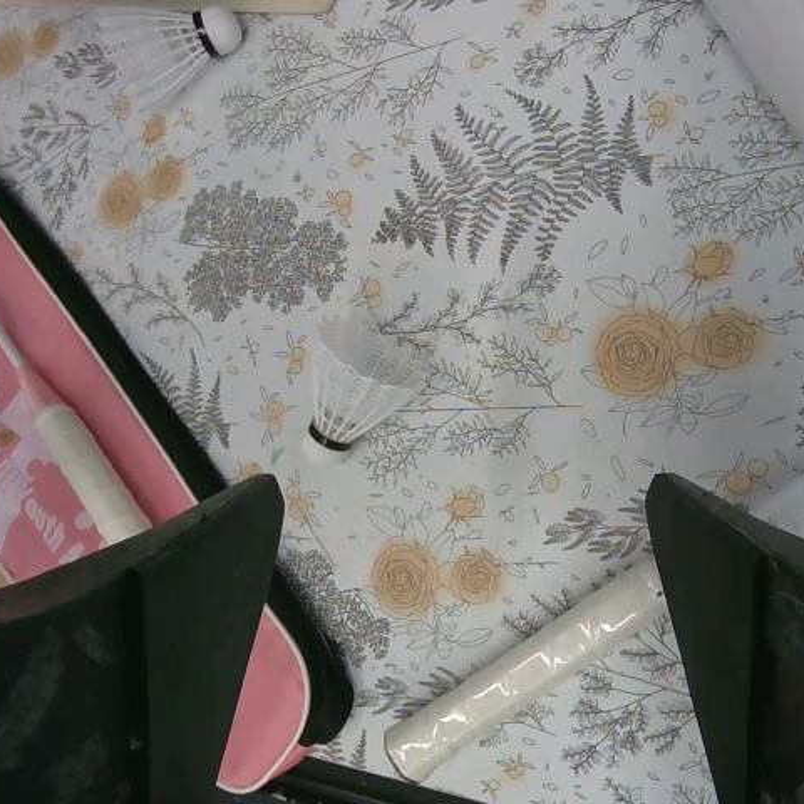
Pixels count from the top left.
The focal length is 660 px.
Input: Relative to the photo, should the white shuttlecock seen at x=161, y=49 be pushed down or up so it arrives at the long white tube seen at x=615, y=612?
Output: Down.
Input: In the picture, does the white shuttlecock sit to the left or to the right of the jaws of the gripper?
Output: Left.
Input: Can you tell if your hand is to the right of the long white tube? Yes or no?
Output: No.
